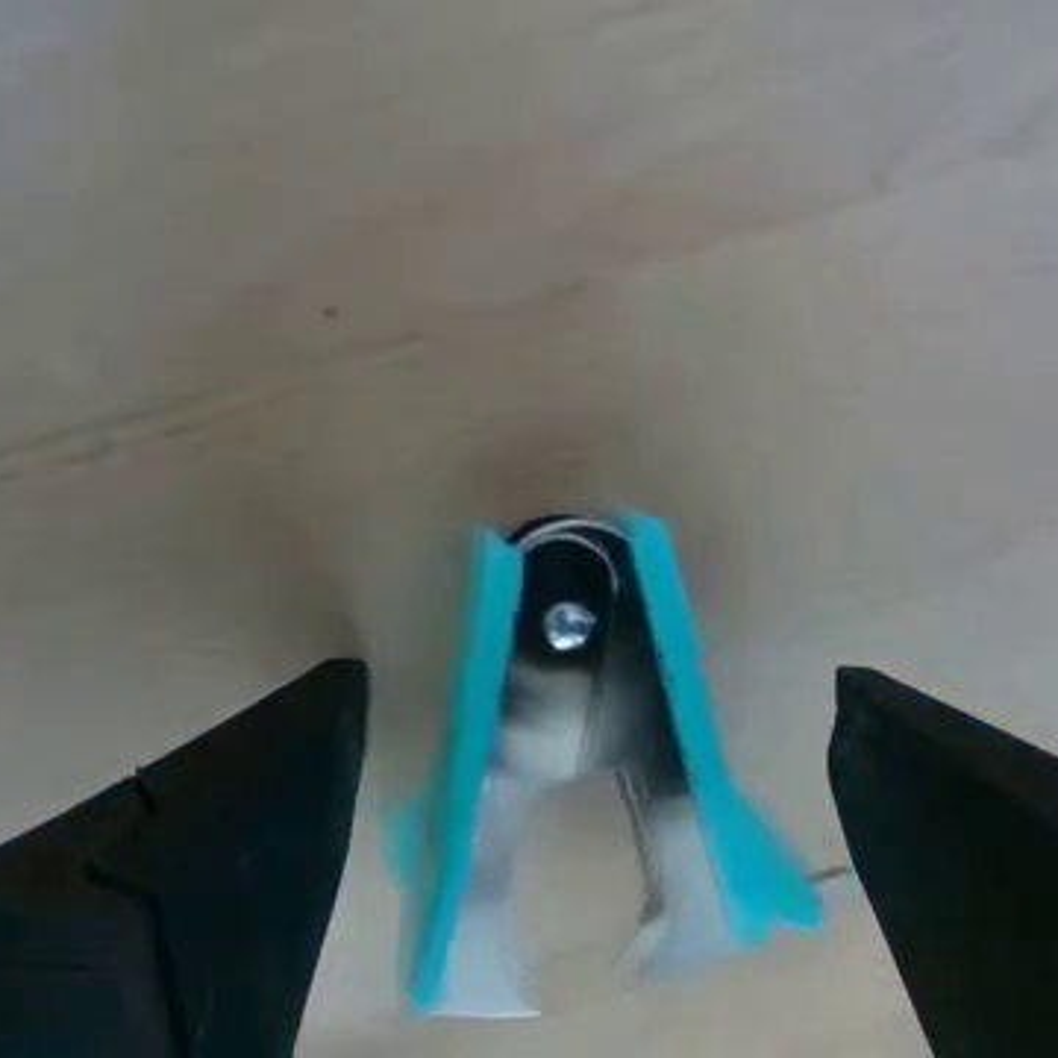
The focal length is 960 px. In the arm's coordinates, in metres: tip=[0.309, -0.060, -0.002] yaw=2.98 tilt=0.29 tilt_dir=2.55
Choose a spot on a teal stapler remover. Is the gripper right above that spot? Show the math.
Teal stapler remover: at (483, 712)
Spot straight below the gripper: (590, 704)
Error right in the picture ≈ -0.014 m
Error up in the picture ≈ 0.008 m
Picture right, in the arm's axes = (cos(yaw), sin(yaw)) = (cos(2.98), sin(2.98)) = (-0.987, 0.161)
Picture up, in the arm's axes = (-sin(yaw), cos(yaw)) = (-0.161, -0.987)
Move = error right × picture right + error up × picture up = -0.014 × (-0.987, 0.161) + 0.008 × (-0.161, -0.987) = (0.013, -0.010) m
New position = tip + move = (0.309, -0.060) + (0.013, -0.010) = (0.322, -0.070) m
Distance to move = √(0.013² + (-0.010)²) = 0.016 m
Lined up (within 0.02 m)? 0.016 < 0.02, so yes
